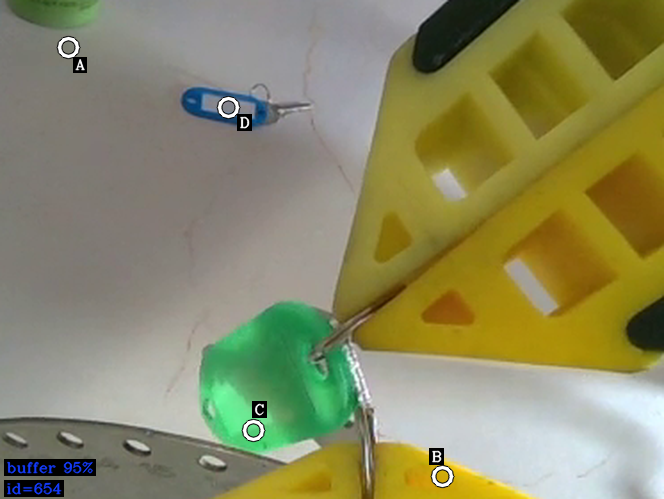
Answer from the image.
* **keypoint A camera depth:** 38.6cm.
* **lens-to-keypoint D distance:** 39.6cm.
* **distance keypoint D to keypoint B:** 34.0cm.
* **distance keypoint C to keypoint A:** 33.8cm.
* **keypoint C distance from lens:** 10.7cm.
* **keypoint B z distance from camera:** 8.1cm.
